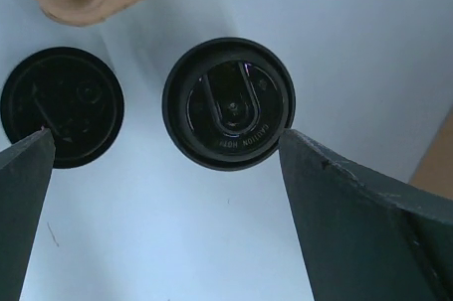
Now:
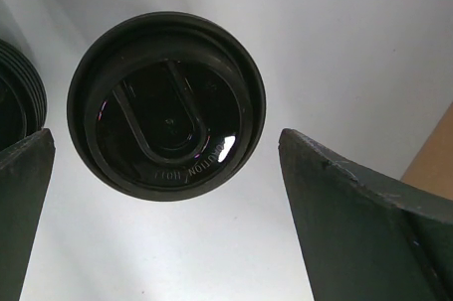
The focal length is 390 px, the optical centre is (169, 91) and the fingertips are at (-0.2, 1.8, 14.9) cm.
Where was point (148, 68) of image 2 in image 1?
[225, 65]
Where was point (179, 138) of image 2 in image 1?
[238, 118]
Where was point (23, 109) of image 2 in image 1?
[115, 105]
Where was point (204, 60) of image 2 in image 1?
[260, 64]
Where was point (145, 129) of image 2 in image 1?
[218, 108]
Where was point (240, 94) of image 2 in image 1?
[281, 90]
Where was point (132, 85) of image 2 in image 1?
[212, 78]
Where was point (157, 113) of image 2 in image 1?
[225, 99]
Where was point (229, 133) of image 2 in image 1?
[272, 116]
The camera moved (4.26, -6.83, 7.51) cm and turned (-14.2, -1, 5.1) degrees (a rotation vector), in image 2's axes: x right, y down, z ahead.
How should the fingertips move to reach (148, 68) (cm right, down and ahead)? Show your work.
Match in image 1: (225, 65)
Lens distortion: small
Without the rotation = (225, 65) rotated by (14.2, 1, -5.1) degrees = (228, -42)
Parallax in y = -42 - 68 = -110 px
Pixels from centre = -42 - 91 = -133 px
Depth = (focal length * move down - pixels from centre * move ahead) / parallax = (390 * (-6.83) - (-133) * 7.51) / (-110) = (-2663.7 - (-998.83)) / (-110) = -1664.87 / (-110) = 15.1 cm
Right of the camera = (x - centre x) * depth / focal length = (148 - 169) * 15.1 / 390 = -0.8 cm
Down from the camera = (y - centre y) * depth / focal length = (68 - 91) * 15.1 / 390 = -0.9 cm
Offset = (right, down, depth) - fingertips = (-0.8, -0.9, 15.1) - (-0.2, 1.8, 14.9) = (-0.6, -2.7, 0.2) cm
If I closed now, would that point be between the fingertips? no
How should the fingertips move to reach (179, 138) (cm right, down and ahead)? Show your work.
Match in image 1: (238, 118)
Lens distortion: small
Without the rotation = (238, 118) rotated by (14.2, 1, -5.1) degrees = (244, 14)
Parallax in y = 14 - 138 = -124 px
Pixels from centre = 14 - 91 = -77 px
Depth = (focal length * move down - pixels from centre * move ahead) / parallax = (390 * (-6.83) - (-77) * 7.51) / (-124) = (-2663.7 - (-578.27)) / (-124) = -2085.43 / (-124) = 16.8 cm
Right of the camera = (x - centre x) * depth / focal length = (179 - 169) * 16.8 / 390 = 0.4 cm
Down from the camera = (y - centre y) * depth / focal length = (138 - 91) * 16.8 / 390 = 2.0 cm
Offset = (right, down, depth) - fingertips = (0.4, 2.0, 16.8) - (-0.2, 1.8, 14.9) = (0.6, 0.2, 1.9) cm
If I closed now, would that point be between the fingertips? maybe
